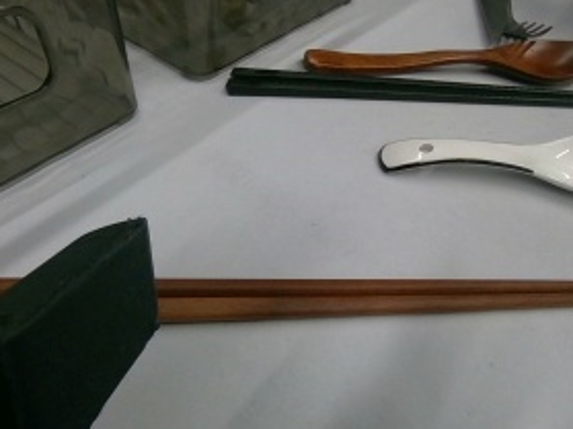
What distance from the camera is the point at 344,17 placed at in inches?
11.31

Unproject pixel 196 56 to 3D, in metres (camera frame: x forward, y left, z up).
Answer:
(0.222, 0.044, 0.078)

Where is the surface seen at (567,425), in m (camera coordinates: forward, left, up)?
(0.134, -0.090, -0.068)

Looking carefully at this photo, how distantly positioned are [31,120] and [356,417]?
153 mm

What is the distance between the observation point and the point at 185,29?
0.693 feet

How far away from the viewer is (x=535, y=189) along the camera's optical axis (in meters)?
0.199

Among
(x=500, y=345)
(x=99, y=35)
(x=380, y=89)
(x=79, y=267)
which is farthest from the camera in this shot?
(x=380, y=89)

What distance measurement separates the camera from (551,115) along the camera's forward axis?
0.239 meters

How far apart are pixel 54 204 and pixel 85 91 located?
0.045 m

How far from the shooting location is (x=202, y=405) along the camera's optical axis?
0.134m

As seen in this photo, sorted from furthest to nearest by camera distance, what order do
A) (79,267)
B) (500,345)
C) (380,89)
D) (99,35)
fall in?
1. (380,89)
2. (99,35)
3. (500,345)
4. (79,267)

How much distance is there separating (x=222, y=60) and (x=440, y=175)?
0.407 feet

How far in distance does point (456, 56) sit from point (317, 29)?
87mm

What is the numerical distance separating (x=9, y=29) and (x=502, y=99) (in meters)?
0.267

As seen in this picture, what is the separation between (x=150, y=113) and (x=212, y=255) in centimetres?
8.5

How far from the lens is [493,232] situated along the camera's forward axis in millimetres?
182

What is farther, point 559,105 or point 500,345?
point 559,105

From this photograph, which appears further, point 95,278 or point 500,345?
point 500,345

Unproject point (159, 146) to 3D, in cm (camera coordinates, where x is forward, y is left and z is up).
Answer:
(19.9, 5.5, 3.0)

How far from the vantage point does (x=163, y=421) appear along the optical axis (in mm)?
130

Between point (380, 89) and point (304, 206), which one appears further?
point (380, 89)

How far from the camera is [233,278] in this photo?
0.161 meters

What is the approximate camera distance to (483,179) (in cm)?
20.1
